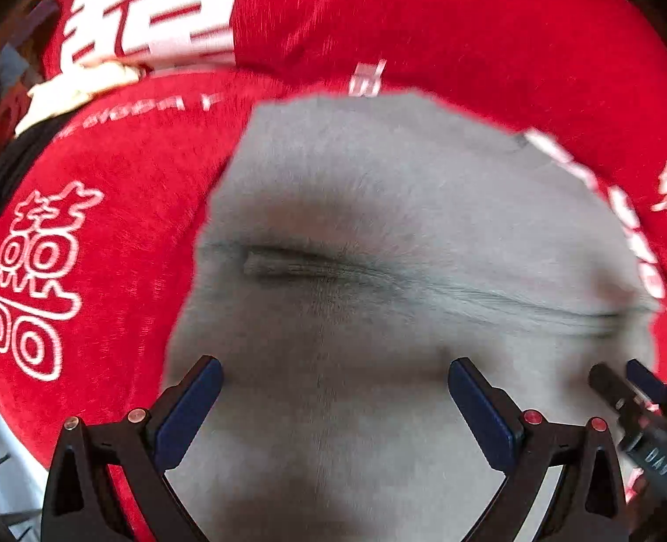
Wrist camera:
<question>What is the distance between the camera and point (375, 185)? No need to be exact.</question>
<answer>about 159 mm</answer>
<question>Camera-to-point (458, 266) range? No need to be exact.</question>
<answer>about 139 mm</answer>
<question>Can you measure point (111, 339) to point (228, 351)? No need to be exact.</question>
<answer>about 95 mm</answer>
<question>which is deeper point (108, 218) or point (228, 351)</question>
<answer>point (108, 218)</answer>
